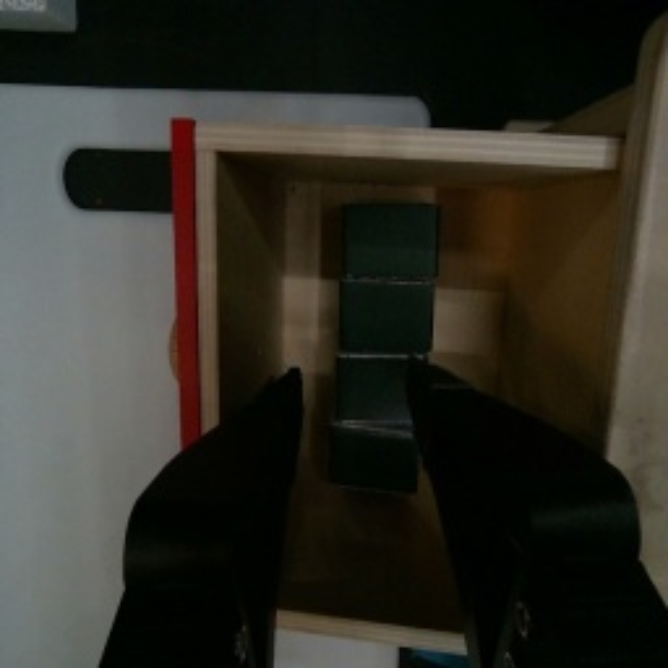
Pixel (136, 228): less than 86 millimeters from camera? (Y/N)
N
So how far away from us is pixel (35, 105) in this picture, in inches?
8.1 inches
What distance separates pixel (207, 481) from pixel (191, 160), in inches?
2.6 inches
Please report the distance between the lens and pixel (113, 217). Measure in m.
0.209 meters
